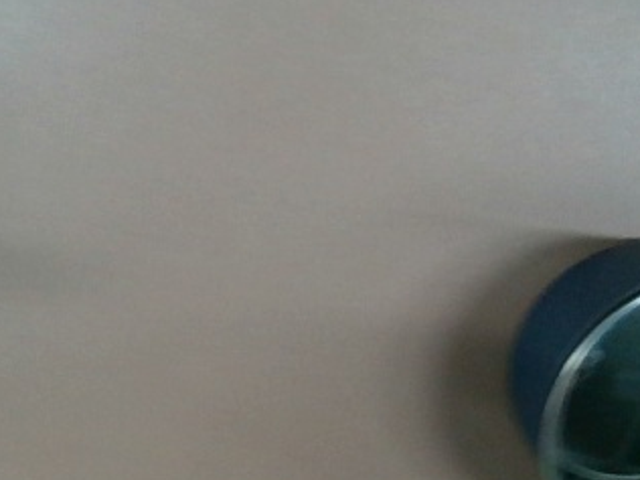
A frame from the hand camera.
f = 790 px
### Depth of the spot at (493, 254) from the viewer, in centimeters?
That's 45.8 centimeters.

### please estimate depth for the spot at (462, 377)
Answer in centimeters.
Somewhere near 47.1 centimeters.

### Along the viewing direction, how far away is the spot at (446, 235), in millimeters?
Around 454 millimeters.

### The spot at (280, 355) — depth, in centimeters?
46.3 centimeters, roughly.

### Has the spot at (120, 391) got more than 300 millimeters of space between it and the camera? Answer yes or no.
yes

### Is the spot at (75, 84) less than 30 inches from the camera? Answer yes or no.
yes

